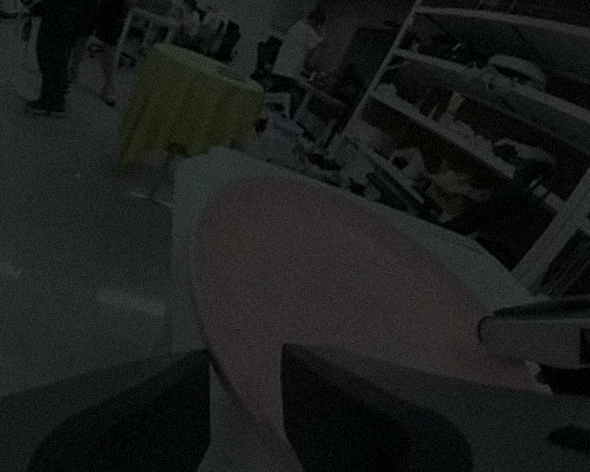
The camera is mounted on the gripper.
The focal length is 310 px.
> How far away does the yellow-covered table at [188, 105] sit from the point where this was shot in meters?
1.21 m.
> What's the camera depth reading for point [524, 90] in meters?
1.45 m.
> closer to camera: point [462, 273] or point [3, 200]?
Point [462, 273].
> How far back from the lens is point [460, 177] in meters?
1.85 m.
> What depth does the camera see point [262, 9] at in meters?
4.96 m.
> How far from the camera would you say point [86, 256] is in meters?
1.07 m.
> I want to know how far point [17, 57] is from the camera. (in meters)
1.95 m.
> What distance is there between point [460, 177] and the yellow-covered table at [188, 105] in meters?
1.63 m.
